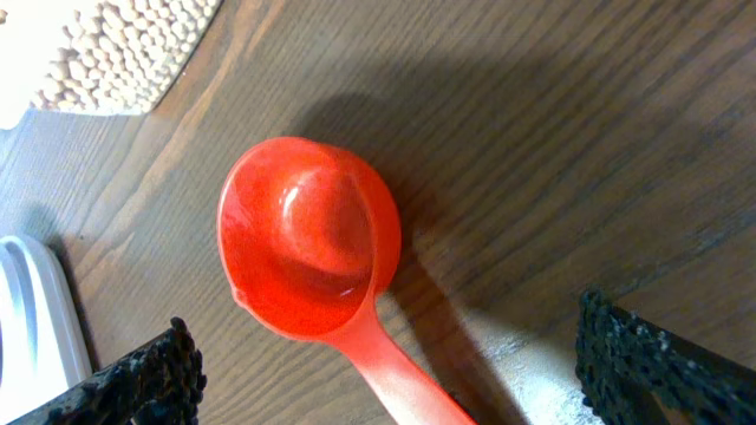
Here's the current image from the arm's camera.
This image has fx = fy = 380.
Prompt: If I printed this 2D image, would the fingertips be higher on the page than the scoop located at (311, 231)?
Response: no

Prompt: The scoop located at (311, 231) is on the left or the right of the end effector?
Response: left

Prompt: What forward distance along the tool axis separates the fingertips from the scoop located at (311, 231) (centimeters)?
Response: 5.9 cm

